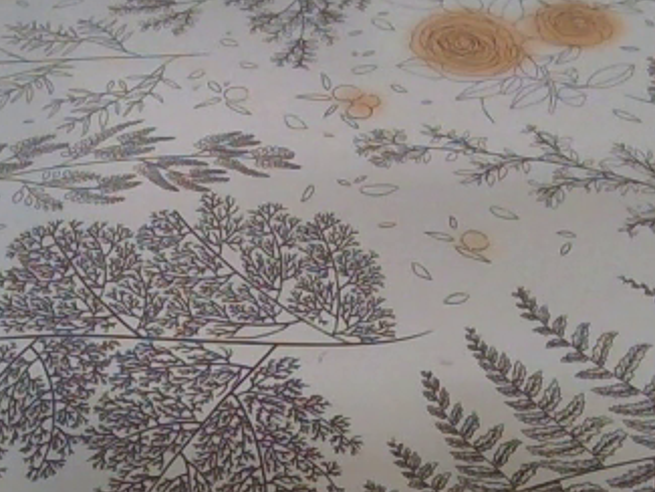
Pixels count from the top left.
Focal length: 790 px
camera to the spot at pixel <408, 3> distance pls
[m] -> 0.304 metres
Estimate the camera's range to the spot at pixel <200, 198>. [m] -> 0.232 metres
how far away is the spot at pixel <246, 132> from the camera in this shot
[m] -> 0.252 metres
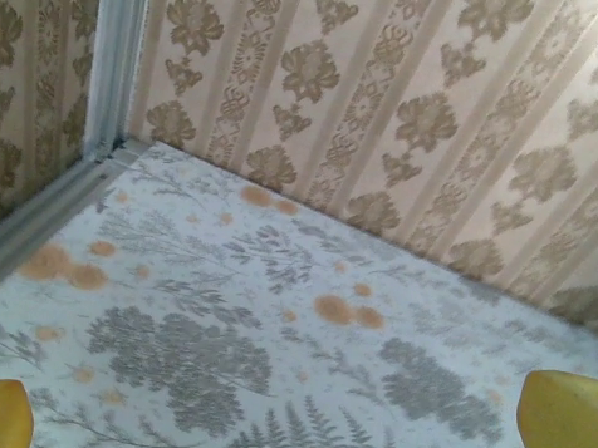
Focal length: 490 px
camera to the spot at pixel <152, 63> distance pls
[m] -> 0.584 metres
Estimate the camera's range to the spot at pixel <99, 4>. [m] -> 0.509 metres
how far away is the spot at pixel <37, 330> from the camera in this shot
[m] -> 0.370 metres
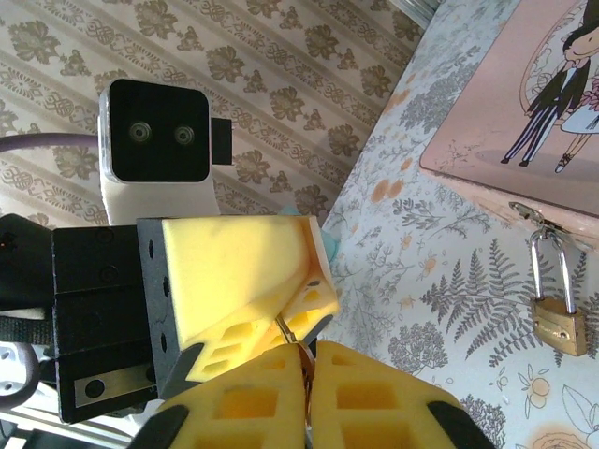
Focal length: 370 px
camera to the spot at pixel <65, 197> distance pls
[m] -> 0.630 metres
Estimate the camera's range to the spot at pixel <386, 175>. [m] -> 0.544 metres
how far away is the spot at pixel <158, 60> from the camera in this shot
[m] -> 0.643 metres
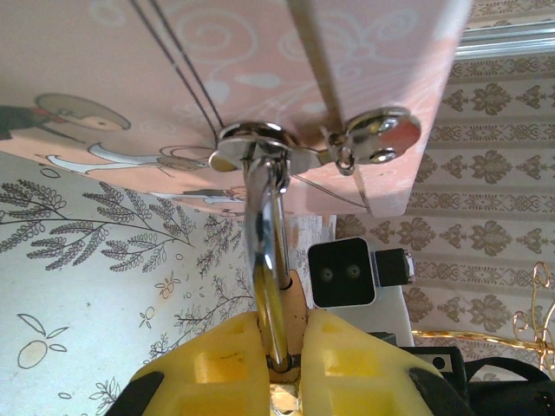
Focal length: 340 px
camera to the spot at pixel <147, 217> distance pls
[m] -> 0.145 metres
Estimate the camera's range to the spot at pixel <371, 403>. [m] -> 0.060 metres
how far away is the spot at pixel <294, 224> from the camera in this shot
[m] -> 0.374 metres
